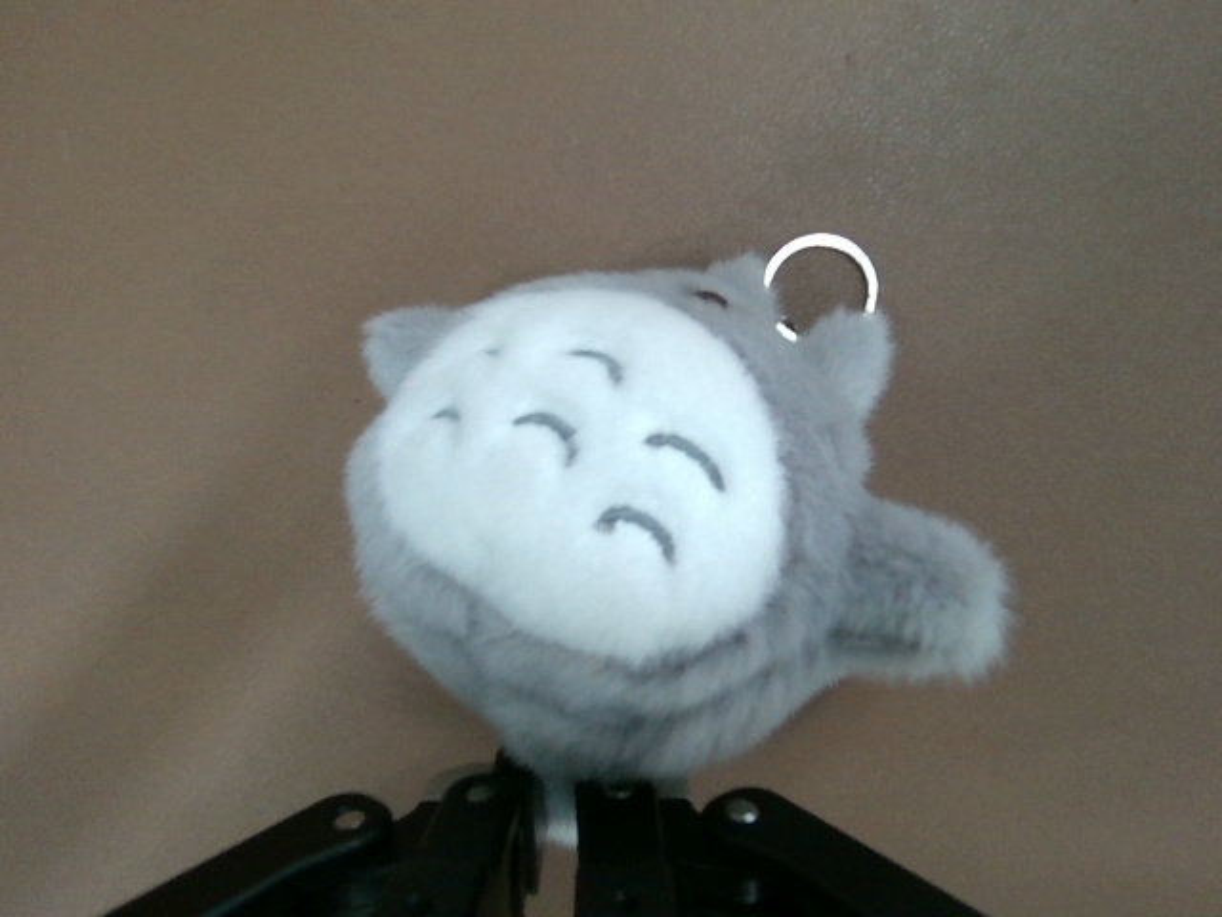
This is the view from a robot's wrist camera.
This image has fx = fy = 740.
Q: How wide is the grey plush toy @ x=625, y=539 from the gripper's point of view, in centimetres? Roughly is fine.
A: 9 cm
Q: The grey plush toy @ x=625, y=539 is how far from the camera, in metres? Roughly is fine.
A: 0.11 m
